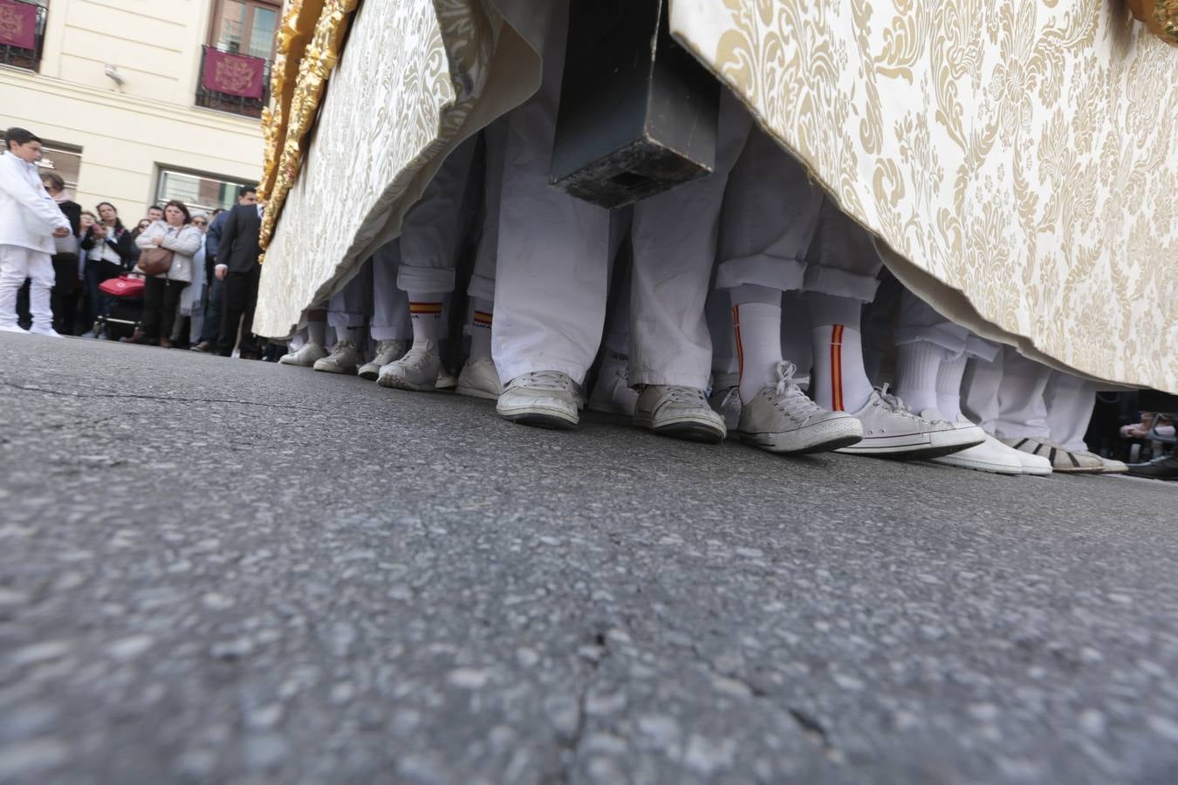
### How much extra depth does the surface at x=425, y=253 have over the surface at x=663, y=107, in feet?
3 feet

### From the camera, how far is the white canvas sneaker located at x=908, y=431, in feet?
4 feet

### In the actual world, the sock with red stripe located at x=756, y=337 is how far from the white canvas sneaker located at x=908, y=431, in feet?
1 foot

### how far is the surface at x=681, y=214 from the surface at x=425, y=253 in real life
I need it in feet.
2 feet

### At what distance from the camera does the sock with red stripe located at x=756, y=337 appear, in feet?
4 feet

### What's the z-distance of the surface at x=777, y=183 from the camera, in feet?
4 feet

### What's the camera depth reading for the surface at x=681, y=214, in feet?
4 feet

